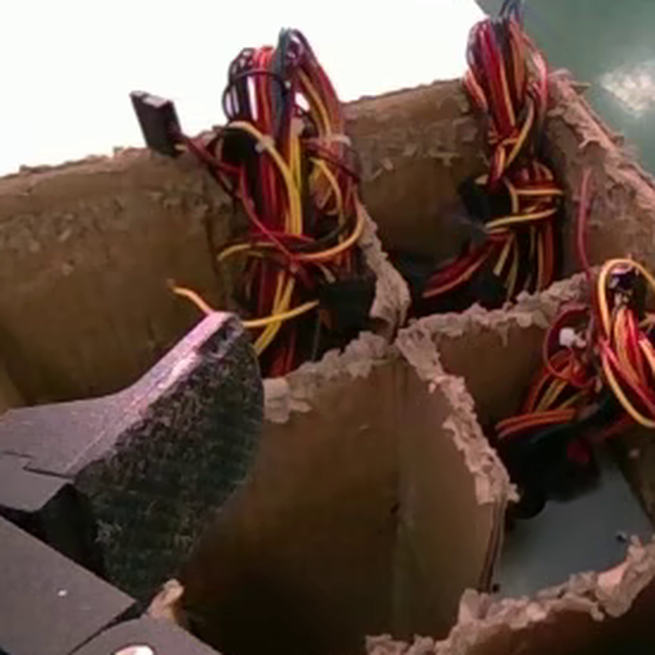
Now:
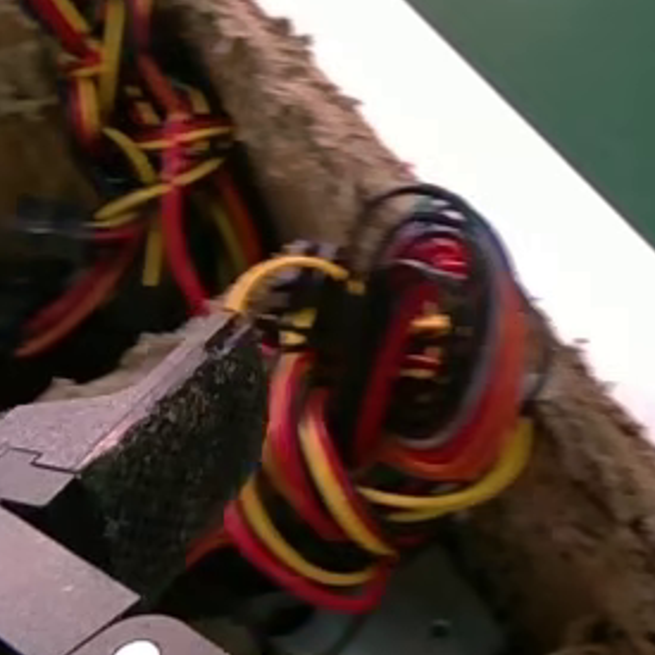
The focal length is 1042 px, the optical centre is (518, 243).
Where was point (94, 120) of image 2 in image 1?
[501, 170]
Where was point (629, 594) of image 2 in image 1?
out of view
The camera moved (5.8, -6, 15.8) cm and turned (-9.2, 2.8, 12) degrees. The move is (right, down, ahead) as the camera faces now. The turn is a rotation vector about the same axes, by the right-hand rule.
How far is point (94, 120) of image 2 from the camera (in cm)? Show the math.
In image 1: (501, 170)
Lens distortion: small
Without the rotation = (501, 170) rotated by (9.2, -2.8, -12) degrees = (416, 10)
Parallax in x = 416 − 94 = 322 px
Pixels from centre = 416 − 518 = -102 px
Depth = (focal length × move right − pixels from centre × move ahead) ÷ parallax = (1042 × 5.8 − (-102) × 15.8) ÷ 322 = (6043.6 − (-1611.6)) ÷ 322 = 7655.2 ÷ 322 = 23.8 cm
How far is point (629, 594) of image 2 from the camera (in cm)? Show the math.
In image 1: out of view, so can't triangulate
Depth by eye ≈ 16.9 cm
